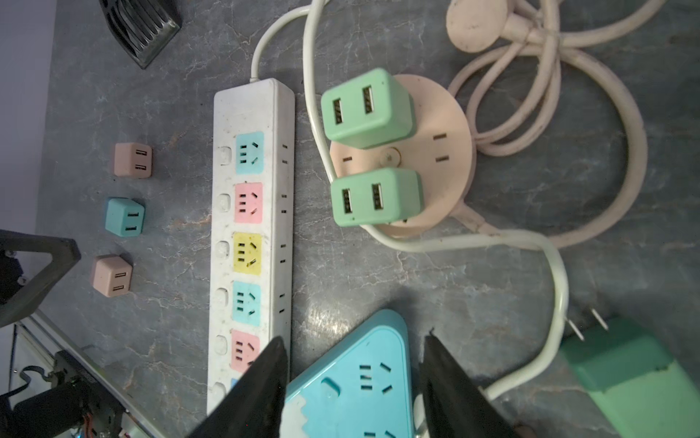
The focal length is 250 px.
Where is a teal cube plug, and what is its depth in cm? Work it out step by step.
Location: (125, 216)
Edges: (121, 237), (127, 198)
Size in the image = sqrt((127 - 121)**2 + (237 - 198)**2) = 39 px
Real size ~ 4.9 cm
Depth = focal length * real size / size in the image = 250 * 4.9 / 39 = 31.4 cm
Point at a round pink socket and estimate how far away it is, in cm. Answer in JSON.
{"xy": [450, 181], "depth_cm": 14.9}
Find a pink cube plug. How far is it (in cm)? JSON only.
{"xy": [132, 159], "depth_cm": 31.1}
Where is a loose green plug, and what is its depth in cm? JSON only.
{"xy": [624, 364], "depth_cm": 12.7}
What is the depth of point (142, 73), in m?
0.344
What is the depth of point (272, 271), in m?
0.212
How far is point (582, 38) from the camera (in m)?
0.142
